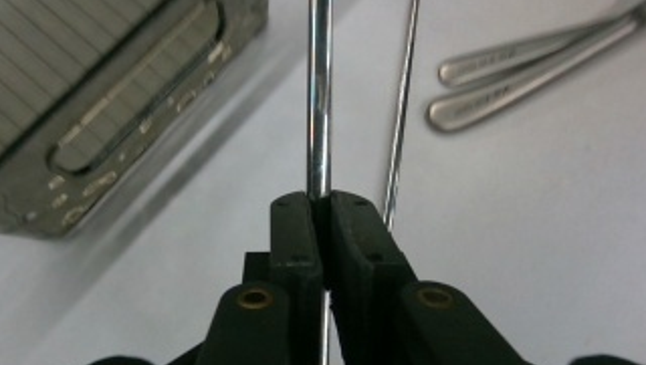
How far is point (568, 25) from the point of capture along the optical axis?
0.773 ft

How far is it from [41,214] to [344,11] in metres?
0.17

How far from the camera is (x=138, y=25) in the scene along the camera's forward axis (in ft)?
0.42

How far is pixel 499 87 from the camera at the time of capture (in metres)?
0.22

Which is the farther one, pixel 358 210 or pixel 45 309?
pixel 45 309

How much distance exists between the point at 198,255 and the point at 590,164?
0.19 metres

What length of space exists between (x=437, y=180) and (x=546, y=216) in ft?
0.18

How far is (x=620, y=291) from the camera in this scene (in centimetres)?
21.1

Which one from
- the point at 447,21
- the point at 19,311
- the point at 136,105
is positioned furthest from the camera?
the point at 447,21

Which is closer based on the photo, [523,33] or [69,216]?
[69,216]

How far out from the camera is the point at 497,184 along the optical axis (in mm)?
215

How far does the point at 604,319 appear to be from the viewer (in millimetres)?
207

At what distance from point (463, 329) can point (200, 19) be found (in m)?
0.14

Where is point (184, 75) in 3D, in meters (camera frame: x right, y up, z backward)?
(-0.056, 0.043, -0.173)

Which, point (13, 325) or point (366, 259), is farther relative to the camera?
point (13, 325)

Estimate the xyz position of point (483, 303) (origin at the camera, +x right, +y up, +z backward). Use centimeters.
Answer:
(7.2, -5.5, -20.3)

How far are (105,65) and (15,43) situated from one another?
0.11m

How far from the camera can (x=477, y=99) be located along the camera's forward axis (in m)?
0.22

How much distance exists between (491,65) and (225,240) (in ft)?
0.51

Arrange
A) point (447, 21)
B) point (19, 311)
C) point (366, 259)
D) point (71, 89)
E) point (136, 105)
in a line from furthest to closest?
point (447, 21)
point (19, 311)
point (136, 105)
point (71, 89)
point (366, 259)

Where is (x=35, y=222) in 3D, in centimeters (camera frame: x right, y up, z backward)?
(-10.7, -1.5, -15.2)

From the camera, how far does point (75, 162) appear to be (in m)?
0.15

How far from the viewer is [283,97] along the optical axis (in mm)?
211
